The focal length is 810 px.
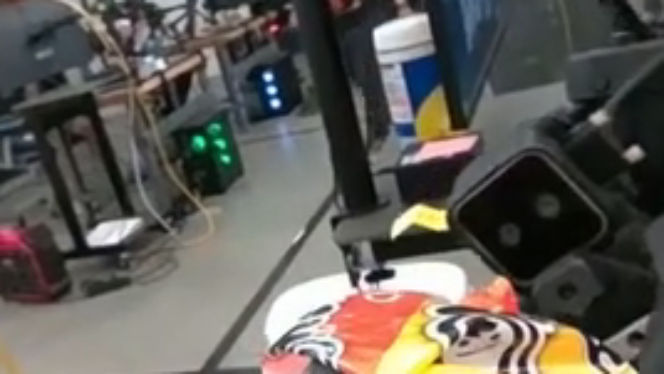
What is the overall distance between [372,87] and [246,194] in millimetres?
3725

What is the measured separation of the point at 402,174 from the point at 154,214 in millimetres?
3524

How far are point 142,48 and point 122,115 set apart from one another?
62.3cm

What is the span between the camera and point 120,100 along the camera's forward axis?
14.697 feet

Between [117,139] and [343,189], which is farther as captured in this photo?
[117,139]

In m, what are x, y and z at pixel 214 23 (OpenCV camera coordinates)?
(-0.860, -1.172, 5.866)

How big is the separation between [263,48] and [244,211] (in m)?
1.889

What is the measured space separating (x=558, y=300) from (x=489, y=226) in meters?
0.037

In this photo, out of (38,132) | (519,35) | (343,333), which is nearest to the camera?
(343,333)

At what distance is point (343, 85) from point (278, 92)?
5009mm

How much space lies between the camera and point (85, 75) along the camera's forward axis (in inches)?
172.16

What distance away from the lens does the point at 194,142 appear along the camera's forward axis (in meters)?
5.016

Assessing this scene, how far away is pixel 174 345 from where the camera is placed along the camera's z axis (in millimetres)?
3181

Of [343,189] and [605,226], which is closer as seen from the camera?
[605,226]

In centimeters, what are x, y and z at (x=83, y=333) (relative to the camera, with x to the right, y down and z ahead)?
(-113.8, 66.6, 355.6)

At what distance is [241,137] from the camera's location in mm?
6071

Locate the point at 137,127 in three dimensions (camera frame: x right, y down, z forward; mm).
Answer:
(-1142, -343, 4674)

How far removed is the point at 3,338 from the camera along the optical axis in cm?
372.6

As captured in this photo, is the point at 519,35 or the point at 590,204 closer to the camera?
the point at 590,204

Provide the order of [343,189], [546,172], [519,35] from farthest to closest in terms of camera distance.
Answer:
[519,35]
[343,189]
[546,172]

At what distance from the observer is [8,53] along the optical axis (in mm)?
4063

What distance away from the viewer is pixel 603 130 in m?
0.304

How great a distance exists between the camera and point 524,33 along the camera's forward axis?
2111 mm
